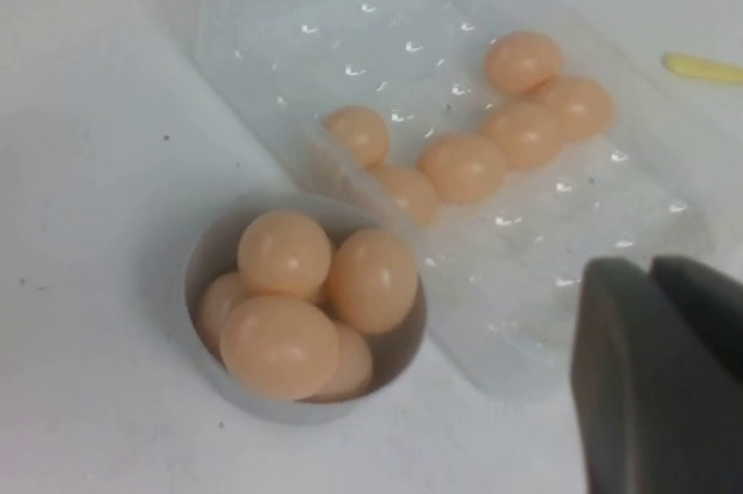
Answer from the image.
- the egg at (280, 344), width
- 5.4 cm
